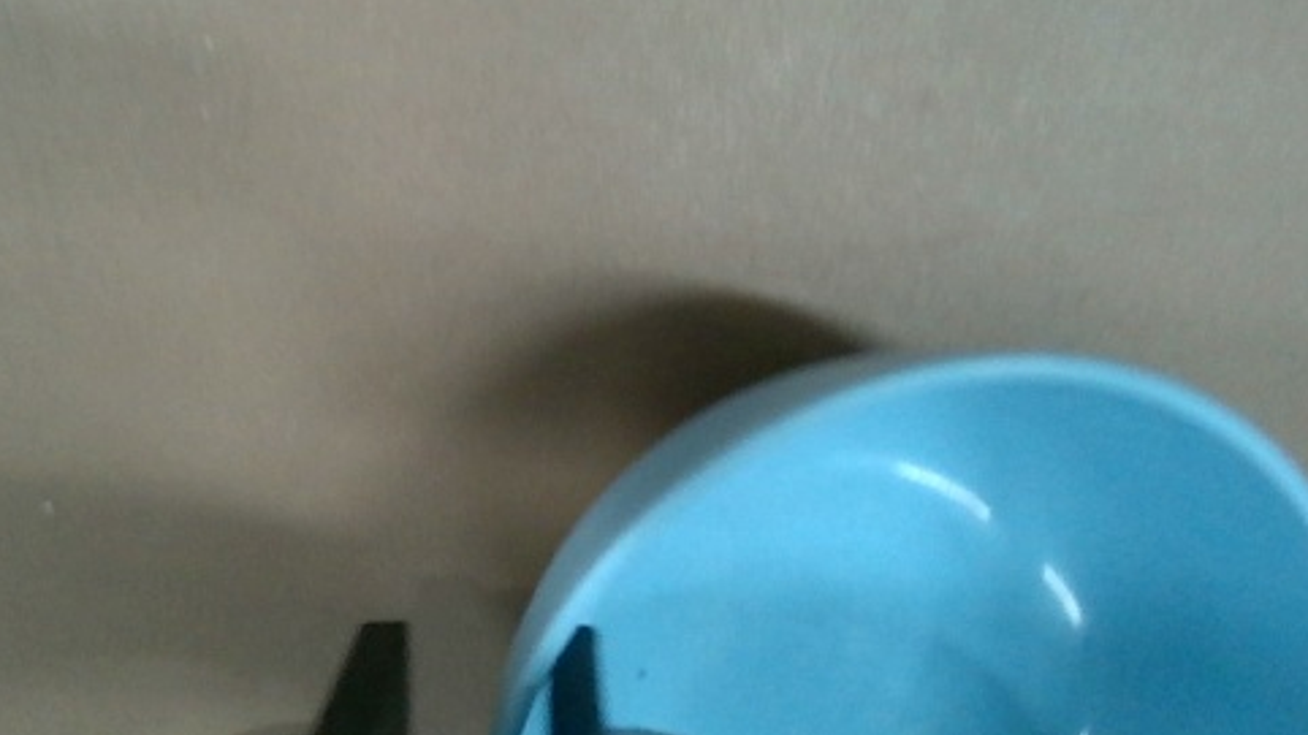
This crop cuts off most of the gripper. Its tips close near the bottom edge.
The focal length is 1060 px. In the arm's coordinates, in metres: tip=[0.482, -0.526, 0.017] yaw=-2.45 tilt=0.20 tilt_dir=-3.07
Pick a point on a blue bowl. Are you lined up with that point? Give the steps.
Blue bowl: pixel (1021, 619)
Where the gripper would land: (474, 729)
Error right in the picture ≈ 0.099 m
Error up in the picture ≈ 0.004 m
Picture right, in the arm's axes = (cos(yaw), sin(yaw)) = (cos(-2.45), sin(-2.45)) = (-0.770, -0.638)
Picture up, in the arm's axes = (-sin(yaw), cos(yaw)) = (0.638, -0.770)
Move = error right × picture right + error up × picture up = 0.099 × (-0.770, -0.638) + 0.004 × (0.638, -0.770) = (-0.074, -0.066) m
New position = tip + move = (0.482, -0.526) + (-0.074, -0.066) = (0.408, -0.592) m
Length of the move = √((-0.074)² + (-0.066)²) = 0.099 m
Lined up (within 0.02 m)? 0.099 ≥ 0.02, so no
